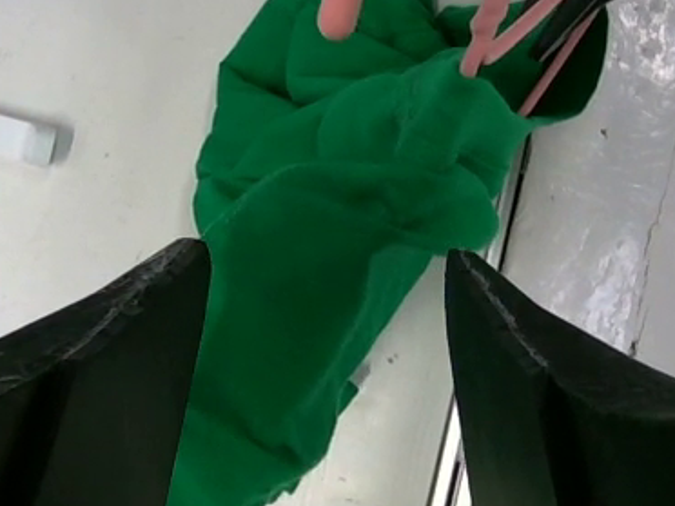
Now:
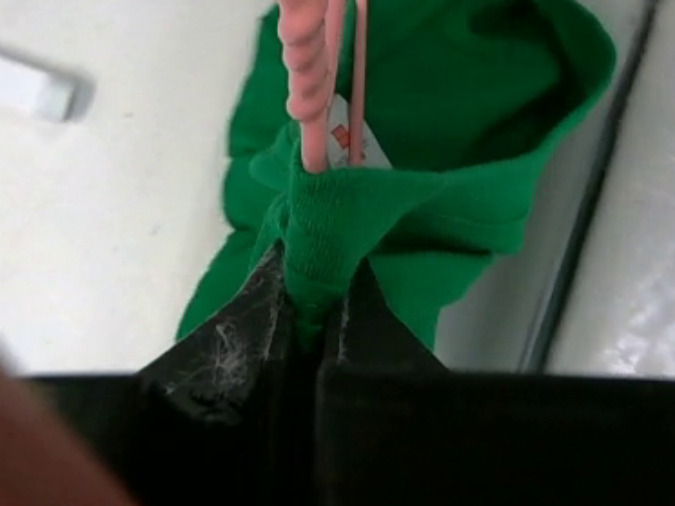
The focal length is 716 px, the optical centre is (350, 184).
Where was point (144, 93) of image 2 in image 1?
[119, 135]
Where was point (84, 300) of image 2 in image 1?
hidden
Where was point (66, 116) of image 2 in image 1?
[50, 160]
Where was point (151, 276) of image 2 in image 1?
hidden
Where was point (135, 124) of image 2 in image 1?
[113, 163]
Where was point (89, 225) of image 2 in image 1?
[78, 256]
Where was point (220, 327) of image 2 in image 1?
on the gripper
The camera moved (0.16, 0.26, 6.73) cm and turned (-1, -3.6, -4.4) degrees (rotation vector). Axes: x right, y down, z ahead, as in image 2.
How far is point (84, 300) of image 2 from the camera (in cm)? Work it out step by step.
Match in image 1: hidden, so can't triangulate
Estimated depth ≈ 46.5 cm
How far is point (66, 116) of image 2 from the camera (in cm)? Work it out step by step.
Match in image 1: (50, 160)
Lens distortion: small
Without the rotation = (50, 160) rotated by (1, 3.6, 4.4) degrees = (104, 127)
Parallax in x = 104 - 66 = 38 px
Pixels from centre = 104 - 350 = -246 px
Depth = (focal length × move right - pixels from centre × move ahead) / parallax = (716 × 0.16 - (-246) × 6.73) / 38 = (114.56 - (-1655.58)) / 38 = 1770.14 / 38 = 46.6 cm
